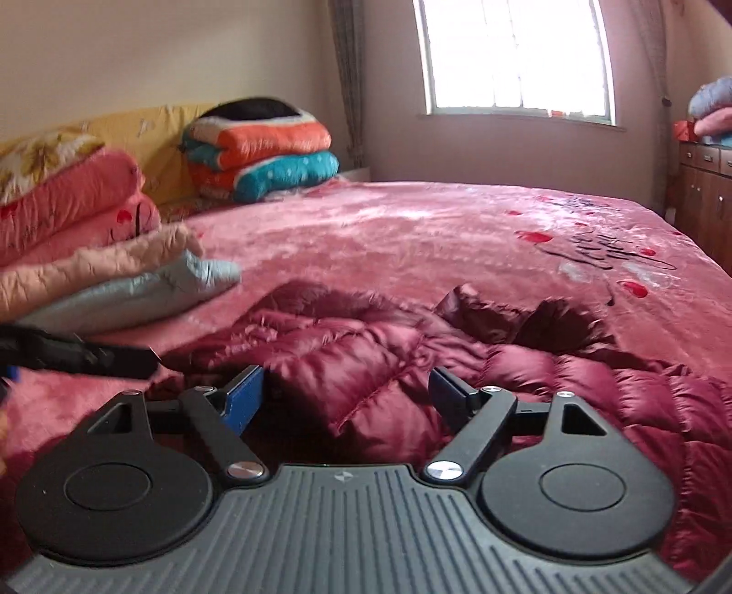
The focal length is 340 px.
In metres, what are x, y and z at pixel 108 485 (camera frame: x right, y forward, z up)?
(-0.044, 0.042, -0.036)

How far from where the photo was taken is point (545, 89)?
163.8 centimetres

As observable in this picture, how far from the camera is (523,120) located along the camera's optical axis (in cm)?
177.5

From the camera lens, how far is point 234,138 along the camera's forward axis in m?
1.235

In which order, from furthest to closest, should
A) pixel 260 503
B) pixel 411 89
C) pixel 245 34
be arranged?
pixel 411 89, pixel 245 34, pixel 260 503

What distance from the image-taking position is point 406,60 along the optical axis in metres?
1.956

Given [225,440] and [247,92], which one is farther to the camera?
[247,92]

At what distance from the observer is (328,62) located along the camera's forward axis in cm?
215.7

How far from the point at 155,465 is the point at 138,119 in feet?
5.420

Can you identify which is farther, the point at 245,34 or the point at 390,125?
the point at 390,125

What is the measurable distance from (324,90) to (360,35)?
0.545m

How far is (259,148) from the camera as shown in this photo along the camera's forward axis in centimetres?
129.4

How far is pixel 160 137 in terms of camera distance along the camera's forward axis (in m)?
1.272

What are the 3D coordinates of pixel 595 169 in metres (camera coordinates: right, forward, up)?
(1.672, 1.619, 0.815)

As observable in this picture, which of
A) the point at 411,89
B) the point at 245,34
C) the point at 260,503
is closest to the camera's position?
the point at 260,503

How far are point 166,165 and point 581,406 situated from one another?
1670mm

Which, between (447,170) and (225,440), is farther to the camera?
(447,170)

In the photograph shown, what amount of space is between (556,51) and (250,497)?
263.3cm

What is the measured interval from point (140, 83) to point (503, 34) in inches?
90.23

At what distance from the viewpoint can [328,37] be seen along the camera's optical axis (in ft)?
6.764

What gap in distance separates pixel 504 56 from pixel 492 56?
0.310 feet

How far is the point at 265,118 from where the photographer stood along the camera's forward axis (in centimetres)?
140.4

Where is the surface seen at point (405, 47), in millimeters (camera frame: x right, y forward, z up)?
(453, 1909, 1791)
